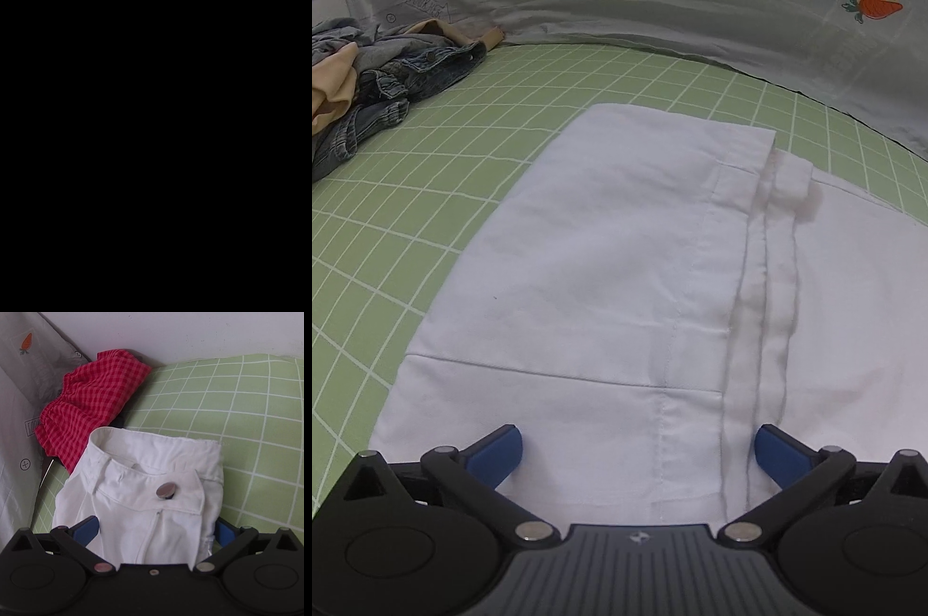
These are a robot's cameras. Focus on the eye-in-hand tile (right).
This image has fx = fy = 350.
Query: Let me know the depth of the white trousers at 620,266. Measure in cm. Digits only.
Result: 17.0
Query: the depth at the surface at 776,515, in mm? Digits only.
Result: 59
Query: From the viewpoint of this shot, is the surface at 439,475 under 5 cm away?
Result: No.
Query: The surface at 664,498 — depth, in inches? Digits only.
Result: 4.8
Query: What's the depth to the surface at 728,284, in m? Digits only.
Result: 0.161
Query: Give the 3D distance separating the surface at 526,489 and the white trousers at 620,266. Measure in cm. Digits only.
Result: 11.1
